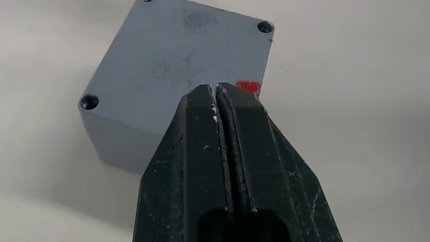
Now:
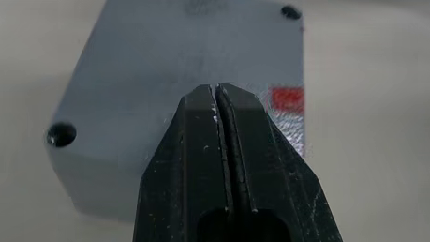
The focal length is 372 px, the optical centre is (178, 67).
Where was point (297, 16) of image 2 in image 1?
[269, 30]
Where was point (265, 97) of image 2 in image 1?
hidden
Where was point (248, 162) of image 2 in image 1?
on the gripper
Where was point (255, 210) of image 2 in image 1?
on the gripper
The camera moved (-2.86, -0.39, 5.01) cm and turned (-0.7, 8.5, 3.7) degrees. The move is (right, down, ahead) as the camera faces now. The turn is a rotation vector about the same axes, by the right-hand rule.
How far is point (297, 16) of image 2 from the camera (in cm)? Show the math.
Same point in image 1: (269, 30)
Lens distortion: small
With the camera's turn undone = (269, 30) rotated by (0.7, -8.5, -3.7) degrees = (210, 22)
Parallax in x = 210 - 297 = -87 px
Pixels from centre = 210 - 178 = 32 px
Depth = (focal length × move right - pixels from centre × move ahead) / parallax = (372 × (-2.86) - 32 × 5.01) / (-87) = (-1063.92 - 160.32) / (-87) = -1224.24 / (-87) = 14.1 cm
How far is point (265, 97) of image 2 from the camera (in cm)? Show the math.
Same point in image 1: hidden, so can't triangulate
Depth ≈ 11.2 cm
